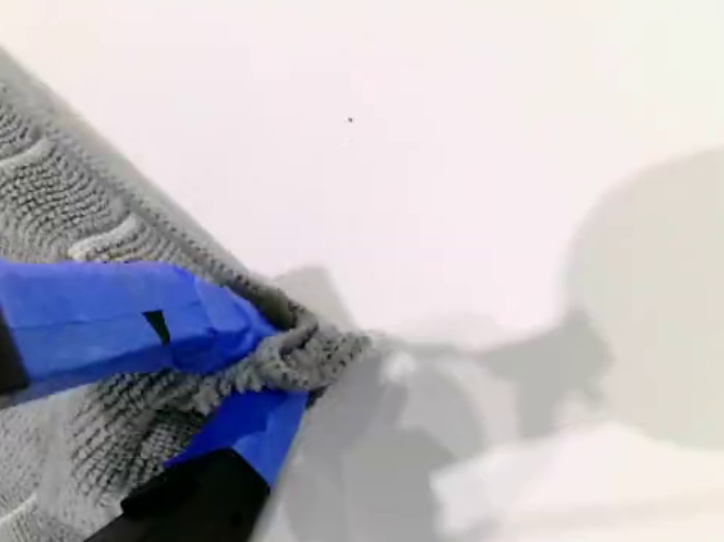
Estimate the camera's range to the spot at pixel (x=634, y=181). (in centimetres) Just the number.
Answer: 11.2
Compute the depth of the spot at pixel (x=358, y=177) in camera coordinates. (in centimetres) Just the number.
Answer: 12.9
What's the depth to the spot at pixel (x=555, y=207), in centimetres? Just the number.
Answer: 11.8
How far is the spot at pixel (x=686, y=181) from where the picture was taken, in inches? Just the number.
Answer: 4.3
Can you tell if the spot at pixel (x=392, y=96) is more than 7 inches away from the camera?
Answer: No.
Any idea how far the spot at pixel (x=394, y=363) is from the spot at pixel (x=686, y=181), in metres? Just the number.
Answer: 0.063
